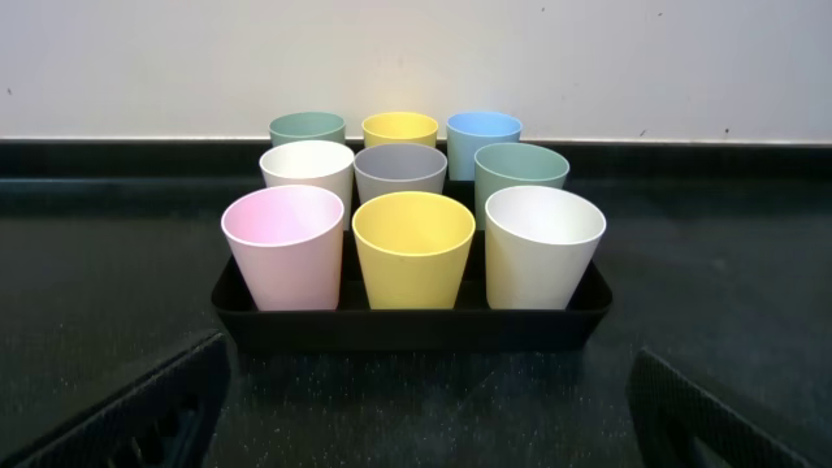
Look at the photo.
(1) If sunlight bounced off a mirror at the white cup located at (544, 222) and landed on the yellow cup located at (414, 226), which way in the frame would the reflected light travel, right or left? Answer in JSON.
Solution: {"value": "left"}
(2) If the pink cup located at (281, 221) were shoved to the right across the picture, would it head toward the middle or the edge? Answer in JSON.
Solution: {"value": "the middle"}
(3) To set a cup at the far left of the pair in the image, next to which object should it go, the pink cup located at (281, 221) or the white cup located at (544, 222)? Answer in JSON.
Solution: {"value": "the pink cup"}
